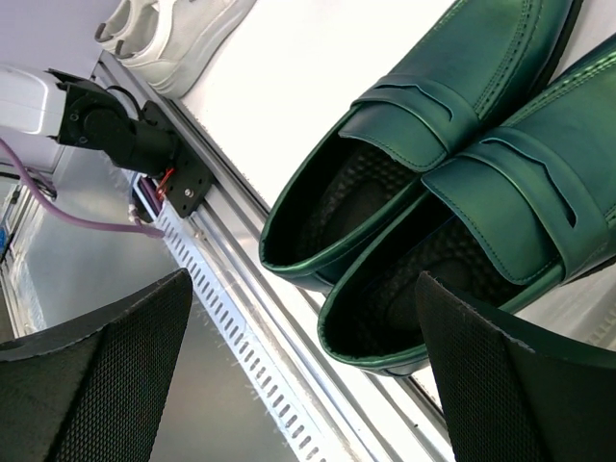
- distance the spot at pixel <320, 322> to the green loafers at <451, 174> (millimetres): 113
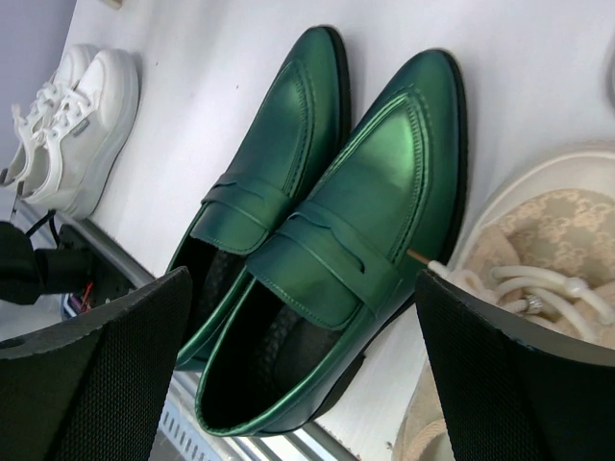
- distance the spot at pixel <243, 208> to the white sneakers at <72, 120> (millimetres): 353
